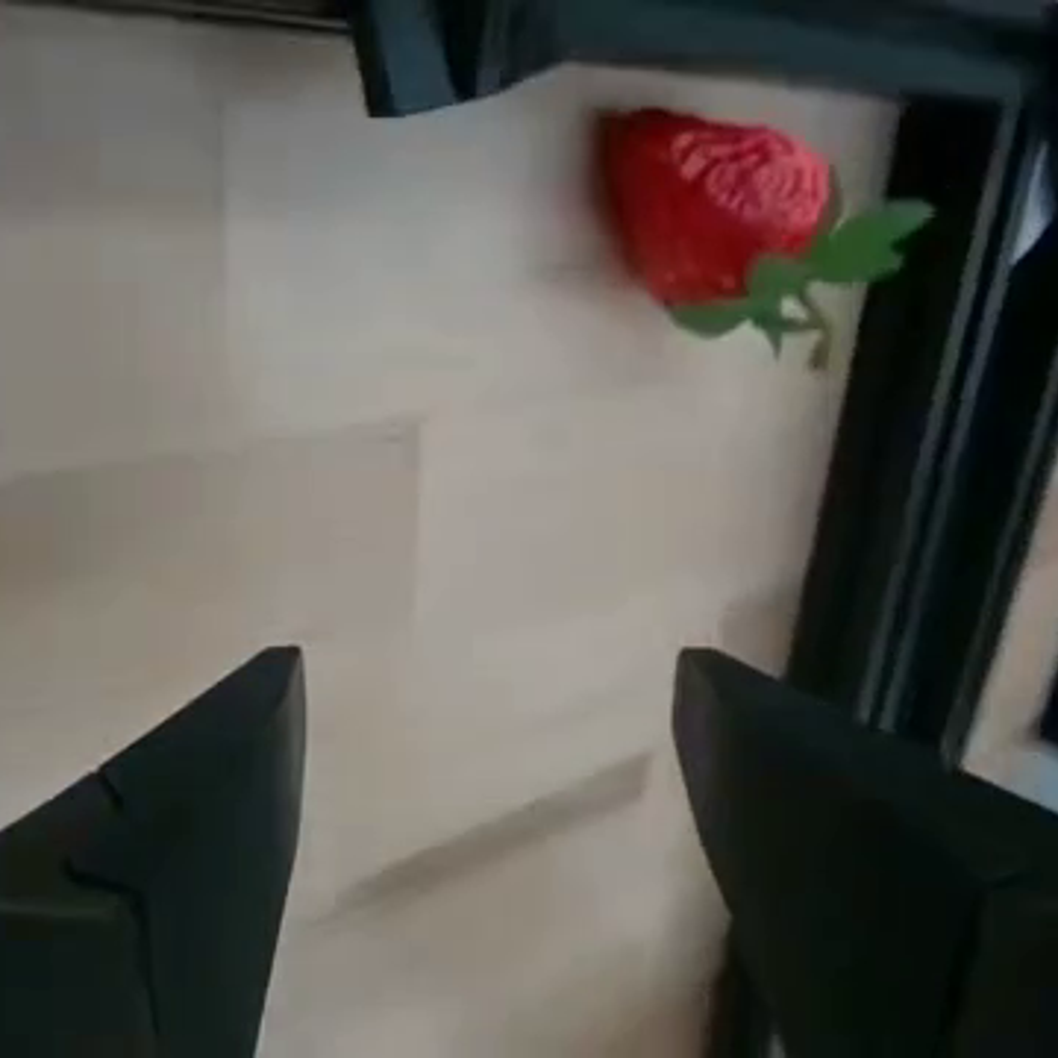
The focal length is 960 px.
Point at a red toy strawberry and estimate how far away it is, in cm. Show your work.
Pixel: (727, 195)
Opposite edges: (684, 326), (783, 133)
Apparent size = √((783 − 684)² + (326 − 133)²) = 217 px
True size ≈ 3.1 cm
Distance = focal length × true size / apparent size = 960 × 3.1 / 217 = 13.7 cm
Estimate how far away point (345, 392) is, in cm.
14.0
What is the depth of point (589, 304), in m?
0.163
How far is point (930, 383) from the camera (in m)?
0.200
